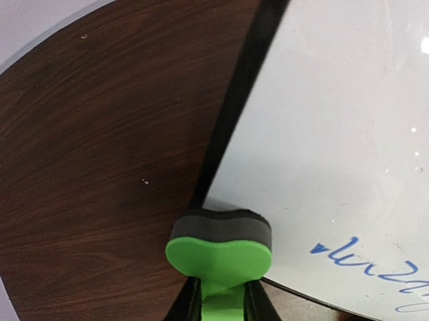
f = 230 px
1. Depth of the spot at [263, 128] from the viewer? Tell me briefly.
64 mm.
2. Along the viewing direction, how far away is the eraser at [220, 244]? Tell me briefly.
71 mm or so.
3. Tell me the distance from the viewpoint to the spot at [234, 224]. Tell me briefly.
Its depth is about 77 mm.
4. Check whether the distance from the camera to the spot at [193, 302] is below 200 mm. Answer yes or no.
Yes.
5. Length of the straight line joining the spot at [282, 287] and the eraser at [220, 244]? Tell me briefly.
Close to 95 mm.
6. Which of the two, the spot at [157, 153] or the spot at [184, 230], is further from the camera? Tell me briefly.
Probably the spot at [157, 153].
7. Need the closer of the spot at [282, 287] and the spot at [202, 24] to the camera. Tell me briefly.
The spot at [282, 287] is nearer the lens.
8. So how far is the spot at [234, 224] from the spot at [193, 302]? Tell me briefly.
It's about 32 mm.
